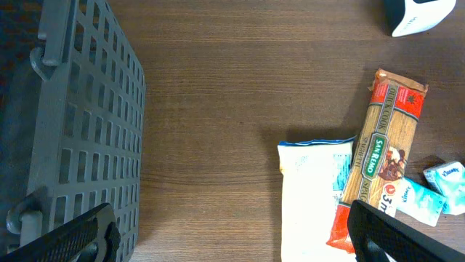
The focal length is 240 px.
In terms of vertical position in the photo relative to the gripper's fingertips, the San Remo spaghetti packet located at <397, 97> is further up.
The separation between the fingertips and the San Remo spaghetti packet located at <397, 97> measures 42.4 centimetres.
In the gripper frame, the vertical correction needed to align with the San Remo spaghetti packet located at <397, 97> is 5.1 centimetres down.
